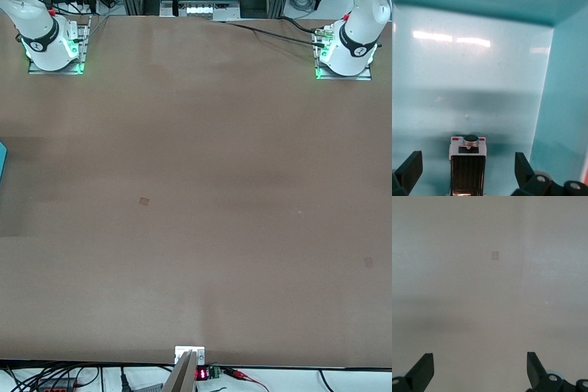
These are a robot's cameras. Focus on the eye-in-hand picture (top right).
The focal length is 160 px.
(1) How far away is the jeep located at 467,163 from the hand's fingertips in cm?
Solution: 3.3cm
